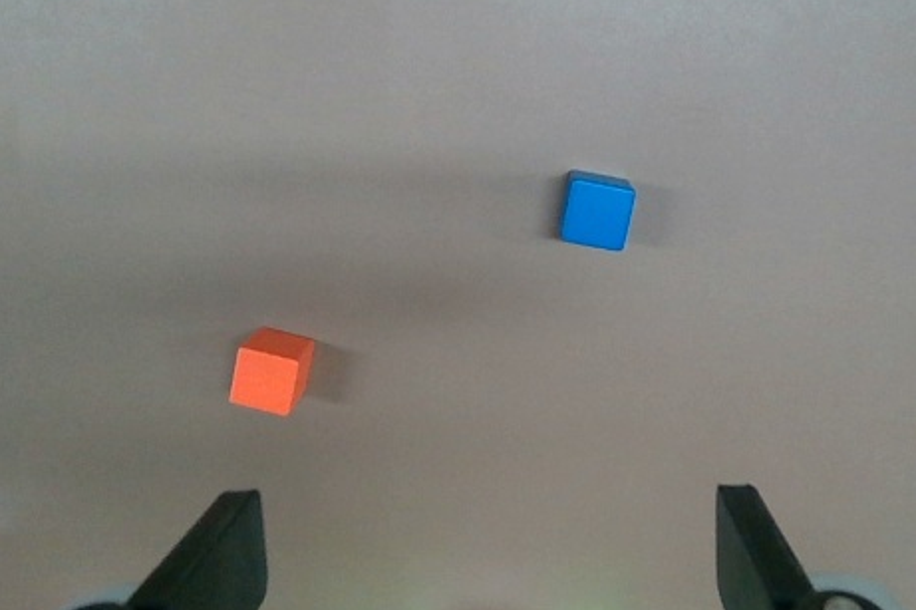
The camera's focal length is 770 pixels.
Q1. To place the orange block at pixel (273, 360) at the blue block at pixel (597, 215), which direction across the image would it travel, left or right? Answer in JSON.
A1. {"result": "right"}

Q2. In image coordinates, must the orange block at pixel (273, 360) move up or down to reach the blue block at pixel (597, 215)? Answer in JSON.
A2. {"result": "up"}

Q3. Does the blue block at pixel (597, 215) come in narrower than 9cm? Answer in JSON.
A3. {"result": true}

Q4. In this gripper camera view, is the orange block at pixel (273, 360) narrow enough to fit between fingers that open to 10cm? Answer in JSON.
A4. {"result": true}

